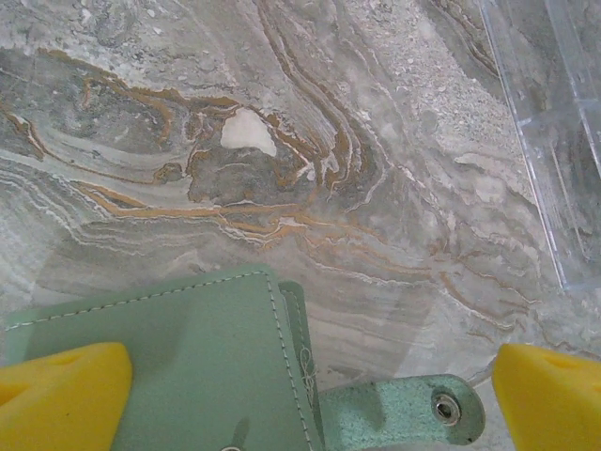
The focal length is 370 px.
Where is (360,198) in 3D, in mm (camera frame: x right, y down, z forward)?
(23, -12, 156)

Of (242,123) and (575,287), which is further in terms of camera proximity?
(575,287)

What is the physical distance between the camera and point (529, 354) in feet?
0.265

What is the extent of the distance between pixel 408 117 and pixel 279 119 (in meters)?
0.070

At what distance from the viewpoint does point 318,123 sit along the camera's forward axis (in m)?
0.154

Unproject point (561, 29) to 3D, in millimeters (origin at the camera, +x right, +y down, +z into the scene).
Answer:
(188, -144, 268)

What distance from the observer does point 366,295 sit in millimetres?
148

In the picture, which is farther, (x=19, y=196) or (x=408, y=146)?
(x=408, y=146)

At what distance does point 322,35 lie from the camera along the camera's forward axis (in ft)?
0.541

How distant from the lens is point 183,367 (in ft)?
0.316

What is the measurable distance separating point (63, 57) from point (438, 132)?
0.526 feet

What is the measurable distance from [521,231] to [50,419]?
0.215 metres

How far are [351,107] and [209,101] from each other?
0.063 m

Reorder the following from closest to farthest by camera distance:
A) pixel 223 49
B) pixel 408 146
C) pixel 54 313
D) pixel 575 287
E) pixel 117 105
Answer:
1. pixel 54 313
2. pixel 117 105
3. pixel 223 49
4. pixel 408 146
5. pixel 575 287

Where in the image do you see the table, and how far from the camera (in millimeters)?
(376, 188), 161 millimeters

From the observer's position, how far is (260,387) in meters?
0.102

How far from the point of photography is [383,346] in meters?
0.147

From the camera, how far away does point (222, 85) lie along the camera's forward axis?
13.8cm
